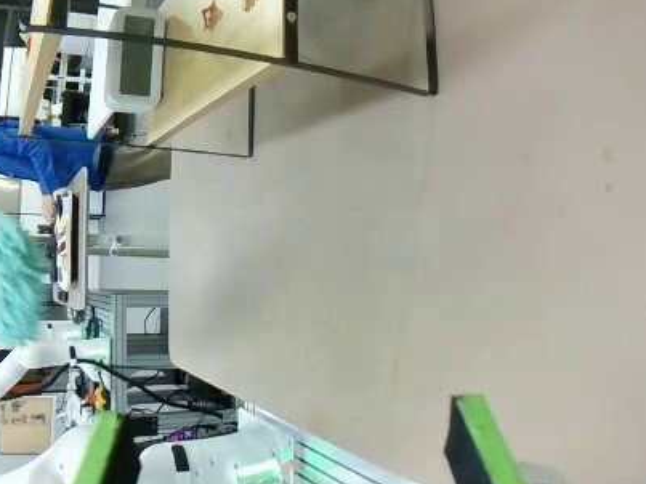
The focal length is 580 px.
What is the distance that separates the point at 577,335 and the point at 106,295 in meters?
2.315

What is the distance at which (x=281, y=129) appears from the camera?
2.542ft

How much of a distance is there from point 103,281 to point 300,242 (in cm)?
279.7

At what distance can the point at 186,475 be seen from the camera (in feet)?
3.093

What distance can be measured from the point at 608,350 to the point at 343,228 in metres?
0.343

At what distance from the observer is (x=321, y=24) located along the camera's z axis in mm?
687

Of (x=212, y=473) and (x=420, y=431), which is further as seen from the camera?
(x=212, y=473)

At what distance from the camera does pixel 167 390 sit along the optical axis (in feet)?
8.926

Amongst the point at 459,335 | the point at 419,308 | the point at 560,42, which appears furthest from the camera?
the point at 419,308

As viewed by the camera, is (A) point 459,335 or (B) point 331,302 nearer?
(A) point 459,335

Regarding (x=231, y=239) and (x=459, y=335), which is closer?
(x=459, y=335)

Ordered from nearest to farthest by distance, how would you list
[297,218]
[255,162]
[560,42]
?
[560,42], [297,218], [255,162]

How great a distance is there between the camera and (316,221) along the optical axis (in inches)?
27.31

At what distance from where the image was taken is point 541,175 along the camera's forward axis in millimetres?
415

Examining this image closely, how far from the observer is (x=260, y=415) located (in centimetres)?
110.4

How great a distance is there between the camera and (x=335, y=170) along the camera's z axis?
66.1 centimetres

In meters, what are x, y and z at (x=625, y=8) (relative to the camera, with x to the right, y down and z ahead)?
(0.214, -0.161, 0.341)

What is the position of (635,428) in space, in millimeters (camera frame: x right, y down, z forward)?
(210, 121, 330)

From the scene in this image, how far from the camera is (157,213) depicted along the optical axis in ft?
13.828

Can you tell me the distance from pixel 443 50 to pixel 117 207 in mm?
4096

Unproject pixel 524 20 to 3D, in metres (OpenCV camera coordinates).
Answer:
(0.165, -0.177, 0.422)

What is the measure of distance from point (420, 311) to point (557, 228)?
167mm

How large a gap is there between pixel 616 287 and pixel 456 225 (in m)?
0.167
